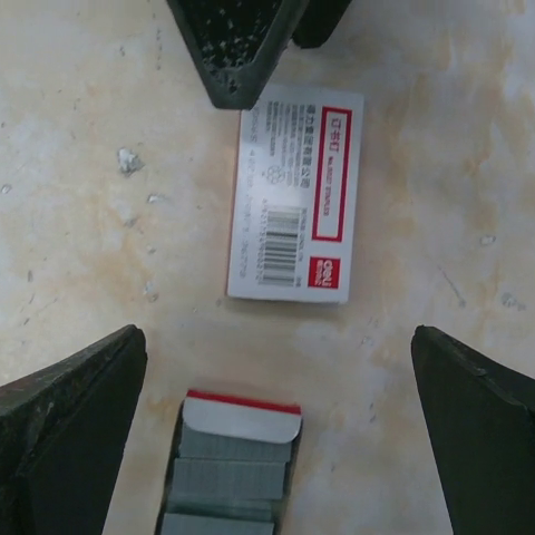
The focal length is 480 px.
Q: How wide is the box at (301, 127), for grasping purposes in cm?
A: 3.8 cm
Q: Tell me how long the box at (301, 127) is, end to end. Report lengths in cm.
A: 6.8 cm
